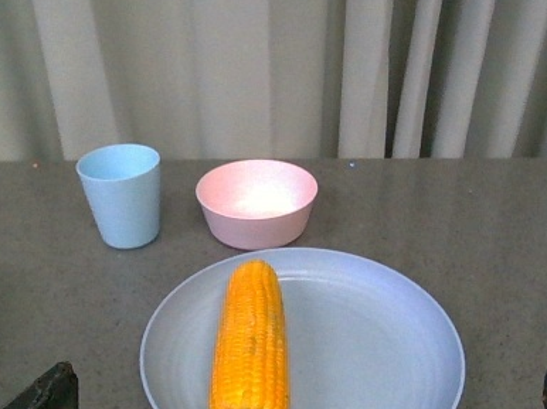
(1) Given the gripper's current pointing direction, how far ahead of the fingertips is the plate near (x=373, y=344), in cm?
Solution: Around 26 centimetres forward.
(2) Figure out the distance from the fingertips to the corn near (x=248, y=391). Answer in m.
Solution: 0.25 metres, roughly.
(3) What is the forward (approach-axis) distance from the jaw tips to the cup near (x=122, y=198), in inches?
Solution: The cup near (x=122, y=198) is 15 inches ahead.
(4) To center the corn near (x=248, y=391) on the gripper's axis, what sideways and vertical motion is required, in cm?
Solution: Shift 2 centimetres left and 17 centimetres down.
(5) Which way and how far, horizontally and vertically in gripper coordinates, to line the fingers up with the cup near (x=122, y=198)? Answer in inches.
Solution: The gripper should go 5 inches left and 6 inches down.
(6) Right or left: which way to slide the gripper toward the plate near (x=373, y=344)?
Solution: The answer is right.
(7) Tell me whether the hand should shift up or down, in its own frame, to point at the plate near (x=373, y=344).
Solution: The gripper should go down.
